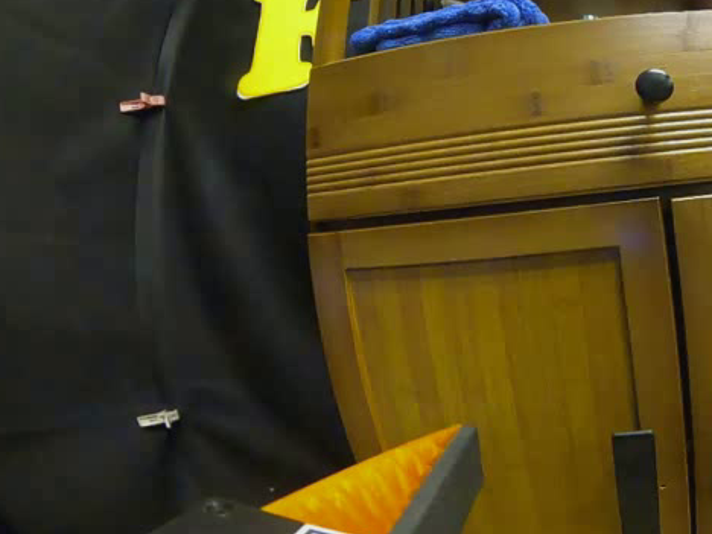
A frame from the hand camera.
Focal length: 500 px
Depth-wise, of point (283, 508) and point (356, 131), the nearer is point (283, 508).
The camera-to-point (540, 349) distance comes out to 0.325 m.
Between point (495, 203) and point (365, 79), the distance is 0.158 m.
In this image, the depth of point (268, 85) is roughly 0.932 m.
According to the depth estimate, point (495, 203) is 0.332 m from the camera.
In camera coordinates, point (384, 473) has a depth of 0.127 m.
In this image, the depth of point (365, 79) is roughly 0.372 m.
